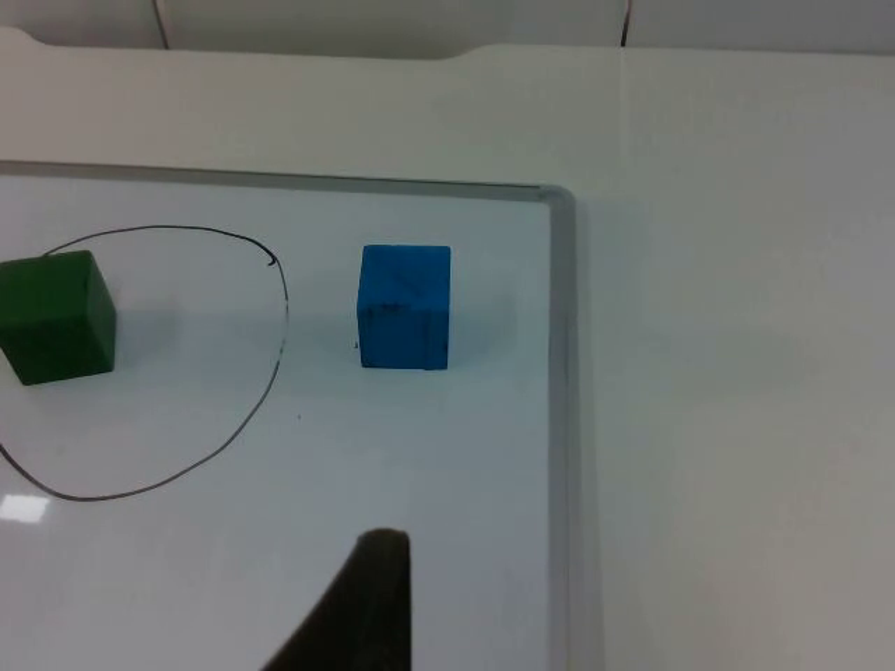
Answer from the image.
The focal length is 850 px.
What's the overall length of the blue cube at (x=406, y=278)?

7 centimeters

